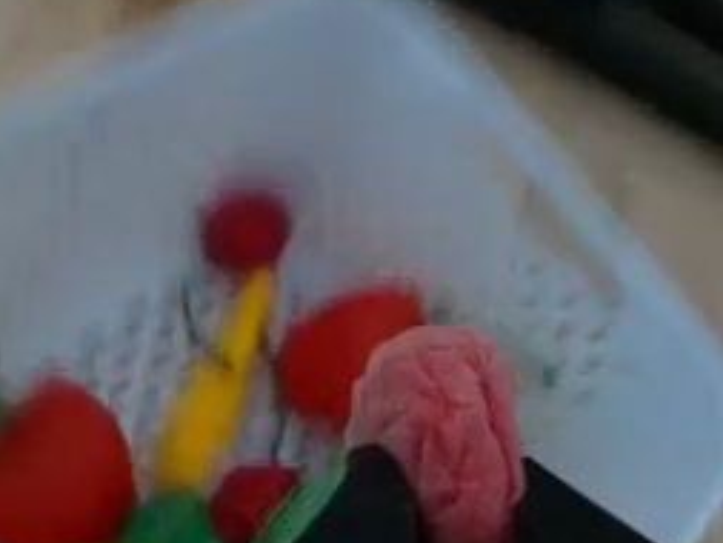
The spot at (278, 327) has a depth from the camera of 28.8 cm.
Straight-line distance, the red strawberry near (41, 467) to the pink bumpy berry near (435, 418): 15.0 cm.
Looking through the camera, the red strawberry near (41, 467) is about 21.7 cm away.
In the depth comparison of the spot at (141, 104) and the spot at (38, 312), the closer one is the spot at (38, 312).
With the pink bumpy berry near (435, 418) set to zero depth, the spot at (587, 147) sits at 27.2 cm.
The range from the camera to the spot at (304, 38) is 35.3 cm.
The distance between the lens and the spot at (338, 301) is 27.3 cm.
